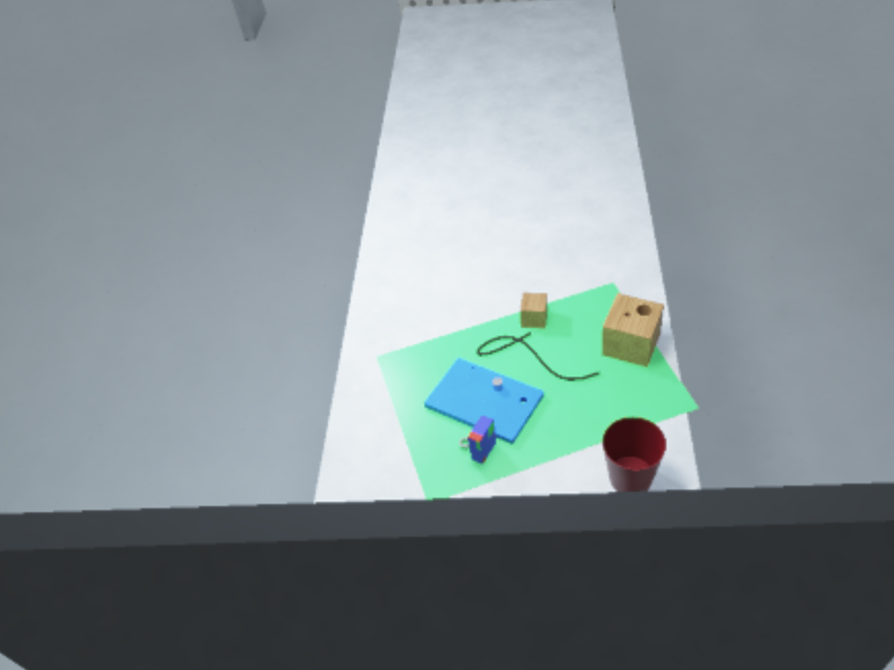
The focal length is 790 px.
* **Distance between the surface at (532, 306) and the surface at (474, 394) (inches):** 6.8
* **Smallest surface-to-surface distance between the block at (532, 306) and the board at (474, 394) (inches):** 4.1
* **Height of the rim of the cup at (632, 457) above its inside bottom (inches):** 3.0
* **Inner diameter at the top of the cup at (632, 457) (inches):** 3.1
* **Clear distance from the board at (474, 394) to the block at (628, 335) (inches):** 4.5
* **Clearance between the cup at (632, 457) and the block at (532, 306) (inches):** 10.2
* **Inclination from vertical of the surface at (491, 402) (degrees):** 90
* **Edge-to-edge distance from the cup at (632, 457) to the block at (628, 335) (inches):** 6.1
